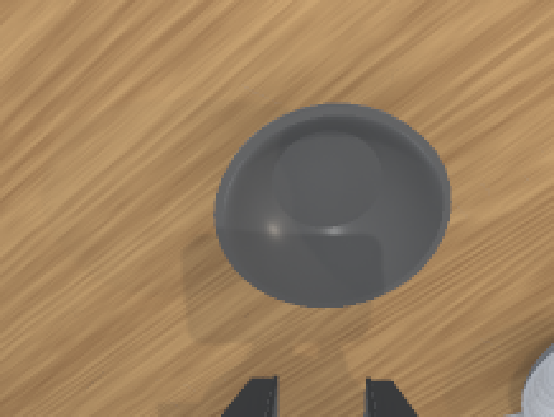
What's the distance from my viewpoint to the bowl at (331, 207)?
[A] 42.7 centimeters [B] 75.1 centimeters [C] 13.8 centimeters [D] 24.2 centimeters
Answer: [D] 24.2 centimeters
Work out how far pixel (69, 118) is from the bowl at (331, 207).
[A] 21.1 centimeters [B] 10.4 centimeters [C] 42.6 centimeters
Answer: [B] 10.4 centimeters
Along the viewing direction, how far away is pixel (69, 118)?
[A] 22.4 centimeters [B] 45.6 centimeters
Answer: [A] 22.4 centimeters
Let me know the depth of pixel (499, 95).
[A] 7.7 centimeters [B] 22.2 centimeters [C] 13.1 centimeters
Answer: [B] 22.2 centimeters
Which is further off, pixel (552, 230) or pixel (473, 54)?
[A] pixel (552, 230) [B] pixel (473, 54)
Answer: [A] pixel (552, 230)
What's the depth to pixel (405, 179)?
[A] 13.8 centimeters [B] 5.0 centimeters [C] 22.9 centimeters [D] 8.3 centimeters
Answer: [C] 22.9 centimeters
